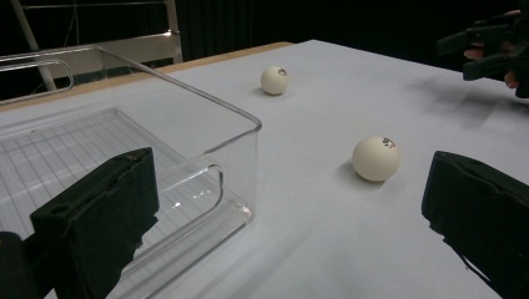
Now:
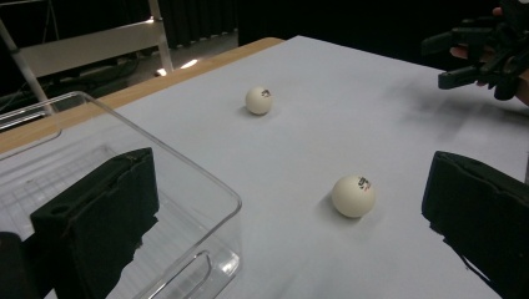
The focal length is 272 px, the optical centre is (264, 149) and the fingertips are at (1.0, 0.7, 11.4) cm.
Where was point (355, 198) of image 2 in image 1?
[379, 157]
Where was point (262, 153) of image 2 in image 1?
[277, 125]
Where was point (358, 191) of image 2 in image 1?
[383, 148]
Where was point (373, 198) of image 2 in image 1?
[398, 159]
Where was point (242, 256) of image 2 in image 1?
[254, 209]
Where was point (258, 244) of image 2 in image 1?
[272, 201]
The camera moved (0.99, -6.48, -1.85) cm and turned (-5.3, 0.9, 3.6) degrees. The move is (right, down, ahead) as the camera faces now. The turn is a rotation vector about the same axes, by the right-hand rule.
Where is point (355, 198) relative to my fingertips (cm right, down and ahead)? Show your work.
In image 1: (379, 157)
Lens distortion: small
Without the rotation = (379, 157) rotated by (5.3, -0.9, -3.6) degrees = (374, 125)
Disparity in y = 125 - 198 = -73 px
Pixels from centre = 125 - 149 = -24 px
Depth = (focal length * move down - pixels from centre * move ahead) / disparity = (272 * (-6.48) - (-24) * (-1.85)) / (-73) = (-1762.56 - 44.4) / (-73) = -1806.96 / (-73) = 24.8 cm
Right of the camera = (x - centre x) * depth / focal length = (355 - 264) * 24.8 / 272 = 8.3 cm
Down from the camera = (y - centre y) * depth / focal length = (198 - 149) * 24.8 / 272 = 4.5 cm
Offset = (right, down, depth) - fingertips = (8.3, 4.5, 24.8) - (1.0, 0.7, 11.4) = (7.3, 3.8, 13.4) cm
Between the fingers? no
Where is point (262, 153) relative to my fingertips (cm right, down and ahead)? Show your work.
In image 1: (277, 125)
Lens distortion: small
Without the rotation = (277, 125) rotated by (5.3, -0.9, -3.6) degrees = (271, 99)
Disparity in y = 99 - 153 = -54 px
Pixels from centre = 99 - 149 = -50 px
Depth = (focal length * move down - pixels from centre * move ahead) / disparity = (272 * (-6.48) - (-50) * (-1.85)) / (-54) = (-1762.56 - 92.5) / (-54) = -1855.06 / (-54) = 34.4 cm
Right of the camera = (x - centre x) * depth / focal length = (262 - 264) * 34.4 / 272 = -0.3 cm
Down from the camera = (y - centre y) * depth / focal length = (153 - 149) * 34.4 / 272 = 0.5 cm
Offset = (right, down, depth) - fingertips = (-0.3, 0.5, 34.4) - (1.0, 0.7, 11.4) = (-1.3, -0.2, 23.0) cm
Between the fingers? no
